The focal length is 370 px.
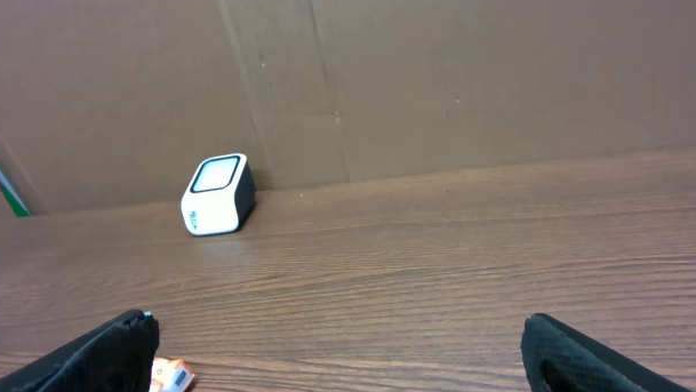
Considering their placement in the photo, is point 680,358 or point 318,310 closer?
point 680,358

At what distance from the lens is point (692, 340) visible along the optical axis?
0.267m

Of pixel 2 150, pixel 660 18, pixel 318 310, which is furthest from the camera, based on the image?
pixel 2 150

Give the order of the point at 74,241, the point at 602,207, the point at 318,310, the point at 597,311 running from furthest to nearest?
the point at 74,241 → the point at 602,207 → the point at 318,310 → the point at 597,311

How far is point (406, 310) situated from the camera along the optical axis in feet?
1.150

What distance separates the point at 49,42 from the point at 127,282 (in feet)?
1.620

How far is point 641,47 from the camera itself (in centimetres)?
48.4

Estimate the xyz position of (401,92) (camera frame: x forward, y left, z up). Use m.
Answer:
(0.573, -0.083, 0.161)

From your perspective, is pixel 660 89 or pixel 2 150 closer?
pixel 660 89

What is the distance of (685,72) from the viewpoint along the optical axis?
487 millimetres

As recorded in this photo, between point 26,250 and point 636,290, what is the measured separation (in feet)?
2.996

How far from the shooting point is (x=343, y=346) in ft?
1.069

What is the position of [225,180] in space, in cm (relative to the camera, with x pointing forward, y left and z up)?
(57.7, 19.0, 2.5)

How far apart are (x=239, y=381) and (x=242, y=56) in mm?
482

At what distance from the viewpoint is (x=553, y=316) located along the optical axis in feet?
1.016

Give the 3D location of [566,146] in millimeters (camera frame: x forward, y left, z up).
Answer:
(561, -332, 75)

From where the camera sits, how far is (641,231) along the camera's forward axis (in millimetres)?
383

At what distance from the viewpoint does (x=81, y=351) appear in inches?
2.65

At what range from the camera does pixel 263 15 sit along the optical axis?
1.835ft

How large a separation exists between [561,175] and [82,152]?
2.945 feet

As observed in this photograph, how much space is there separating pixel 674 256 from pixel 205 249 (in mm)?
548

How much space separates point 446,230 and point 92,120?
711mm

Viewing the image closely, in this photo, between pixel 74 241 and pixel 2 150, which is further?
pixel 2 150
